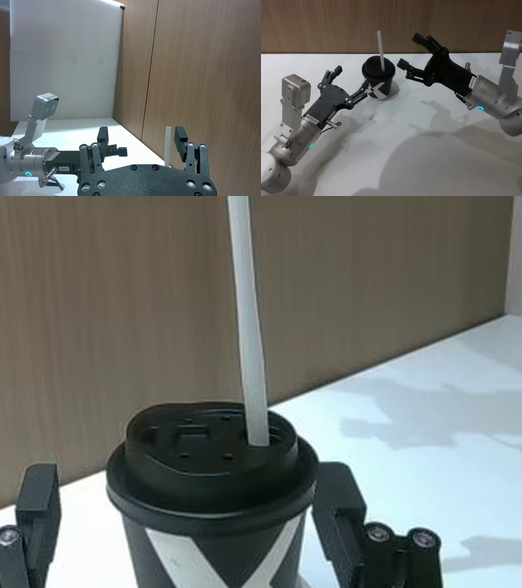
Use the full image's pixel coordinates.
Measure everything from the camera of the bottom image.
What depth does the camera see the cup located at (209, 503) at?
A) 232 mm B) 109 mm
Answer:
A
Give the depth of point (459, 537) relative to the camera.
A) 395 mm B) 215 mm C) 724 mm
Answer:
A
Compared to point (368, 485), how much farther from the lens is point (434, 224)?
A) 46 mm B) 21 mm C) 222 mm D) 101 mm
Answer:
C
